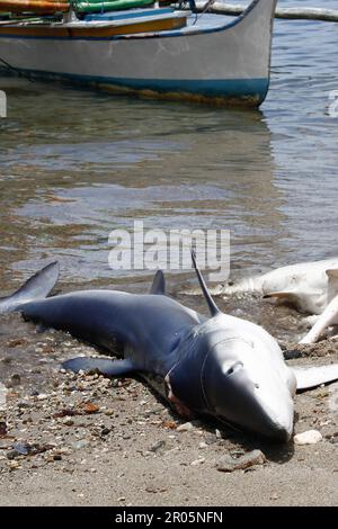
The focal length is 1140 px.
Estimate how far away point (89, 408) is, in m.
5.043
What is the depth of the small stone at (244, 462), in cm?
414.1
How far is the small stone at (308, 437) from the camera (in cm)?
431.6
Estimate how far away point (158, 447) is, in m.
4.484
